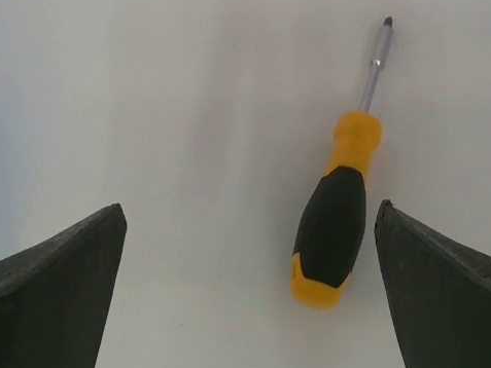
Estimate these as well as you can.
<question>Forward distance along the approach axis, fingertips to the screwdriver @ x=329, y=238 in cm?</question>
<answer>2.3</answer>
<question>Align with the screwdriver: left or right?</question>
<answer>right</answer>
